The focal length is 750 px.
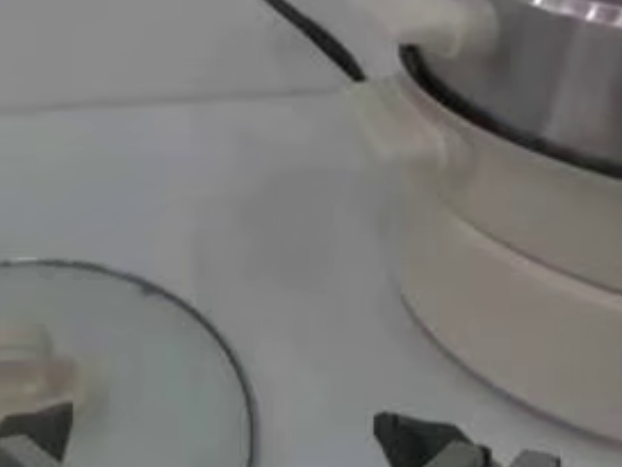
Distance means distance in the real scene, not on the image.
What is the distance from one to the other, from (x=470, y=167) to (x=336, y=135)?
0.299 meters

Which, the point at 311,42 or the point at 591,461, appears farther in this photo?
the point at 311,42

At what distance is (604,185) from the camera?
0.326 m

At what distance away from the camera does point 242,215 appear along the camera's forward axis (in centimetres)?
54.5

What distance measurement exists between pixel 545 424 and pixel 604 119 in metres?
0.169

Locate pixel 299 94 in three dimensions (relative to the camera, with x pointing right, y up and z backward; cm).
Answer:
(-1.4, 12.9, -71.2)

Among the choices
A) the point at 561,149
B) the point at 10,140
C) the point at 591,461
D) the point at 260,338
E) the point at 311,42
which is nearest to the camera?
the point at 561,149

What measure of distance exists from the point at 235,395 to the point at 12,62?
15.29 inches

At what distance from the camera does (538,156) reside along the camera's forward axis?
1.101 ft

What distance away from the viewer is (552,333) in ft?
1.240

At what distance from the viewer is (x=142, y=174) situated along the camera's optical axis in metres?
0.582

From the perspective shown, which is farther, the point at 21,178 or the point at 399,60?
the point at 21,178

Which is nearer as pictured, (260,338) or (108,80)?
(260,338)

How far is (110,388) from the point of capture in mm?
388

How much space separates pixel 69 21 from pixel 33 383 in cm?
37.4

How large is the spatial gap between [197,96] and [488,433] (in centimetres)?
41.3

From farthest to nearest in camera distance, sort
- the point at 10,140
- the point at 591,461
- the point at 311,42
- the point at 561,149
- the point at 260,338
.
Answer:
the point at 311,42 → the point at 10,140 → the point at 260,338 → the point at 591,461 → the point at 561,149

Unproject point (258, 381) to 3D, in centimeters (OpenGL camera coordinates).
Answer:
(-3.0, -8.1, -41.2)

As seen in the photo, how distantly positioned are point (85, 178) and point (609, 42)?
390 millimetres

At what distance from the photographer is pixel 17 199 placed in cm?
53.6

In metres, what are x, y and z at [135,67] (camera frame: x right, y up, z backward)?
(-0.156, 0.147, -0.651)

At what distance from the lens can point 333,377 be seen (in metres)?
0.422

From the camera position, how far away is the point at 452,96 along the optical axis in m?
0.372
